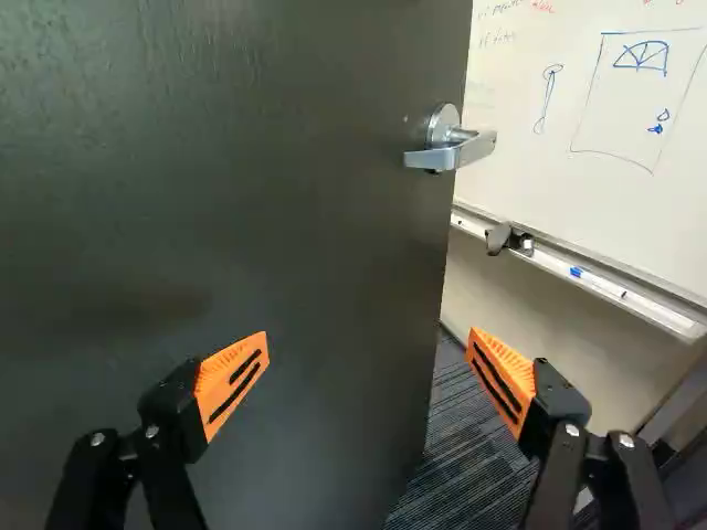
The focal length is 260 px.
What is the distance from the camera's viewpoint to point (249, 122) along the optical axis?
0.532 feet

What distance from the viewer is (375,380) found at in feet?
1.367

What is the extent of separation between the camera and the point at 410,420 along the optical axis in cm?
64.6

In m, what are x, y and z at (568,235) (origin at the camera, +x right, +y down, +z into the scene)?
(0.505, -0.101, 0.643)

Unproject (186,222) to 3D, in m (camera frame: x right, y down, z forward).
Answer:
(-0.105, -0.032, 0.156)

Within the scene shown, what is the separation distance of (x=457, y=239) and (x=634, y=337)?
723mm

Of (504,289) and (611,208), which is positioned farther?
(504,289)

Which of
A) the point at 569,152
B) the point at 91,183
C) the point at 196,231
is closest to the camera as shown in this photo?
the point at 91,183

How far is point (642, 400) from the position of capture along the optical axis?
0.681 metres

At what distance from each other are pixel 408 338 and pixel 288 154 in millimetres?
364

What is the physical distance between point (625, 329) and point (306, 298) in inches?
34.09

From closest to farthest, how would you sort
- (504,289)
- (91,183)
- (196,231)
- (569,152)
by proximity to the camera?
(91,183), (196,231), (569,152), (504,289)

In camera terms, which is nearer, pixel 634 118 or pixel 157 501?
pixel 157 501

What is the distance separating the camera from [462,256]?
1242mm

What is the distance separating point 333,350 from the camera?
0.306m

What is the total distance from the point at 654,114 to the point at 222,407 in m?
0.743

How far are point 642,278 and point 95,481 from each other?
780 millimetres

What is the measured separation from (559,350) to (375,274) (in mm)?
882

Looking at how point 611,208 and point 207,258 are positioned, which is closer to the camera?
point 207,258

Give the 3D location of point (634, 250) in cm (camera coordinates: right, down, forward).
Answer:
(55.2, -5.4, 52.4)

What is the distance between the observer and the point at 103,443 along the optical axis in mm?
97

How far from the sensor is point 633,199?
50.4 cm

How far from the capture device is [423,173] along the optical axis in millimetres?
326
